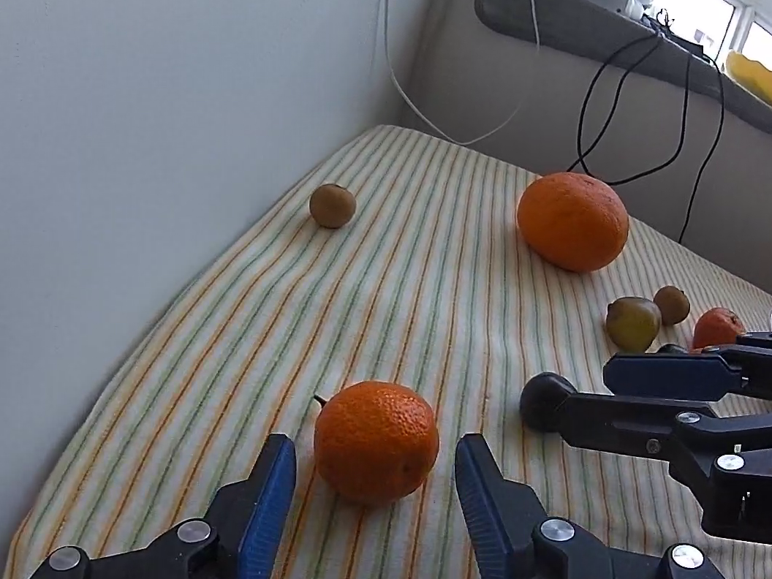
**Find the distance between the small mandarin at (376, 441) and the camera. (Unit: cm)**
12 cm.

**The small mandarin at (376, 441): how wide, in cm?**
4 cm.

